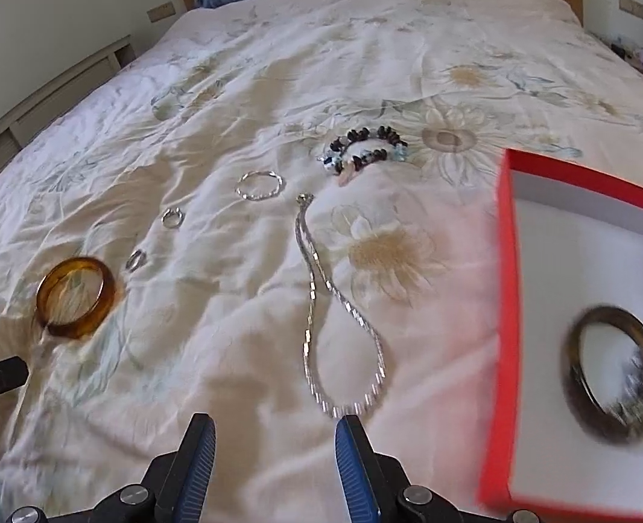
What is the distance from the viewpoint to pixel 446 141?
30.9 centimetres

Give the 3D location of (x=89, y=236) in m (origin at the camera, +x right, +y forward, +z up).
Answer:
(-0.212, 0.298, 0.032)

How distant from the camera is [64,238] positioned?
29.9 centimetres

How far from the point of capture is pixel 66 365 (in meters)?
0.212

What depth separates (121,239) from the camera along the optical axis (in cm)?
29.6

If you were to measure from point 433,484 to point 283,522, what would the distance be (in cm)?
7.0

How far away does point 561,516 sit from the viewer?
0.318 ft

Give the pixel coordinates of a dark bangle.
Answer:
[568,359]

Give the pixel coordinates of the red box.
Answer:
[505,340]

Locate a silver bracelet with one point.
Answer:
(260, 185)

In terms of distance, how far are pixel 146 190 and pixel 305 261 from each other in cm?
19.5

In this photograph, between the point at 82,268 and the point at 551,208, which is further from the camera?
the point at 82,268

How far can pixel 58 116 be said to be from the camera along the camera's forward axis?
136.3 centimetres

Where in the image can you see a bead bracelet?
[366, 153]

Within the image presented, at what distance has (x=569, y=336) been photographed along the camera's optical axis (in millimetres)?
170

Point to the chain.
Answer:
[342, 334]

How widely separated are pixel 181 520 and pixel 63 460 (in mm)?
171

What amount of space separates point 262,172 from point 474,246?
7.60 inches

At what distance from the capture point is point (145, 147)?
1.390ft

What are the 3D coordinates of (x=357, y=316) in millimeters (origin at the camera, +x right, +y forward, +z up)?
(20, 206, -30)

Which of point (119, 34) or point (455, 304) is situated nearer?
point (455, 304)

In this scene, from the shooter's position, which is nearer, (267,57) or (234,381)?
(234,381)
